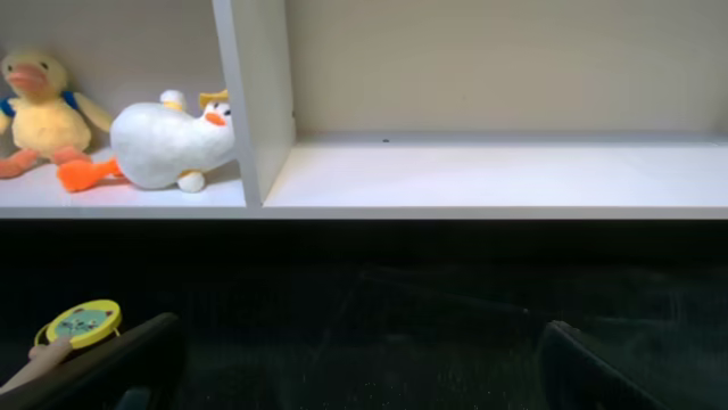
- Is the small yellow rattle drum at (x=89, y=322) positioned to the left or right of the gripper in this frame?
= left
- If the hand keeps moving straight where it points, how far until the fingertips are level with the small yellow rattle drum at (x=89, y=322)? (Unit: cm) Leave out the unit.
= 13.7
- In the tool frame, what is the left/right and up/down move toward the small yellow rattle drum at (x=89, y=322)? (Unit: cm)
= 21.9 left / 14.5 down
